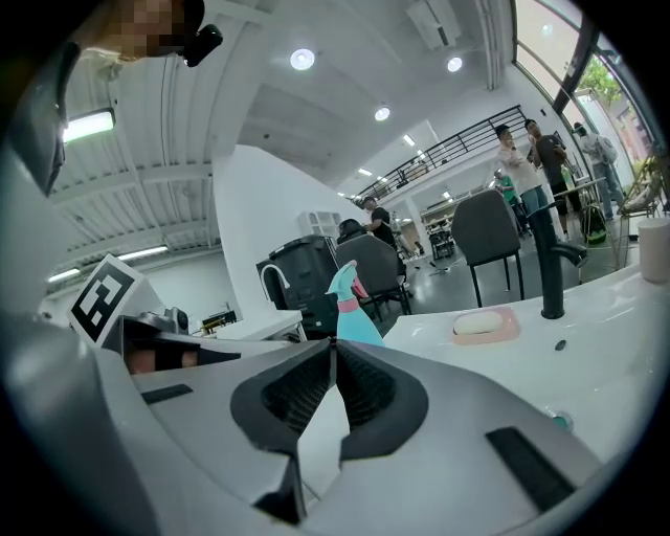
Q1. Check if pixel (341,172) is closer to camera than the bottle near (351,314). True or false?
A1. false

Q2. Pixel (294,203) is how far from the bottle near (351,314), in metres? Digits only.
A2. 3.12

Q3. Distance of pixel (287,245) from the lens, in metres? Digits only.
A3. 1.37

Q4. Tell me the distance from the camera to pixel (294,203). Measure in metres. Digits only.
A4. 2.95

Q5. What is the range offset of pixel (214,232) behind pixel (318,307), in metres? Digits only.
A5. 1.75

Q6. Pixel (214,232) and pixel (341,172): distance, in metres? Digits only.
A6. 5.85

Q7. What's the distance to pixel (319,200) from the camera position, in metres? Digits only.
A7. 3.49

